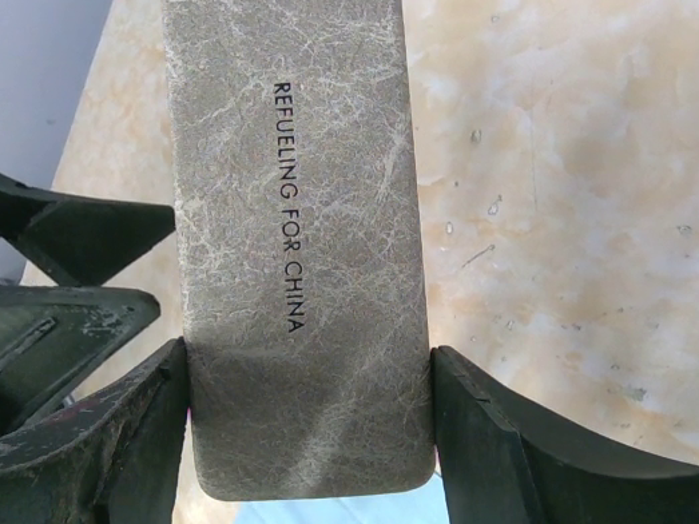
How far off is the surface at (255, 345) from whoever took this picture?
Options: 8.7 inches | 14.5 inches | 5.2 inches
5.2 inches
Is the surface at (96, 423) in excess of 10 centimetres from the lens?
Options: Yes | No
No
